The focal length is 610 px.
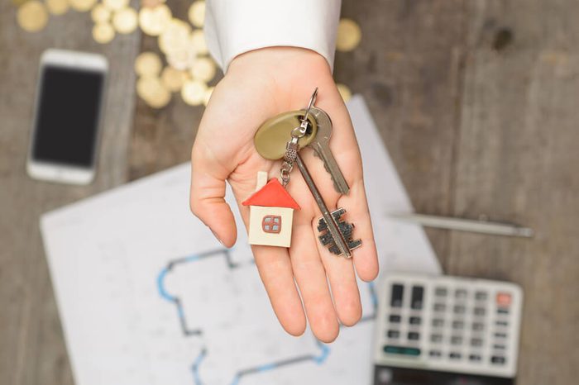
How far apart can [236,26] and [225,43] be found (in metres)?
0.02

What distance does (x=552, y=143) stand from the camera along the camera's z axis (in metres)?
0.73

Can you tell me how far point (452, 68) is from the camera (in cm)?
73

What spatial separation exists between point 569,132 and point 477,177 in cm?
12

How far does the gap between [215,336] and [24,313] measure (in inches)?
9.1

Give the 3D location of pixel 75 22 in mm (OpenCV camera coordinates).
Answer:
(-259, -206, 737)

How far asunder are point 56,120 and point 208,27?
217 mm

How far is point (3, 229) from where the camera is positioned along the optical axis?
734mm

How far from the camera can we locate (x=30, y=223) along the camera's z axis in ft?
2.40

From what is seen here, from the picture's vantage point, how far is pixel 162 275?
2.39 feet

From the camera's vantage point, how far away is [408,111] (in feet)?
2.40

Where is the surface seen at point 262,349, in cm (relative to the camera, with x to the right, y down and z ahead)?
(-3, 19, 72)

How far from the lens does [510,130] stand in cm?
73

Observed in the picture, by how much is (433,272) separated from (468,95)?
217 mm

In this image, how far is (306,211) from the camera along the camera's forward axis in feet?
1.92

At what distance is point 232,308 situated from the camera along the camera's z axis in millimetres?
729

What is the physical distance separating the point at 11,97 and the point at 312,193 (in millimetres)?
405

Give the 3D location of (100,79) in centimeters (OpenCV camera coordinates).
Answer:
(-23, -14, 73)
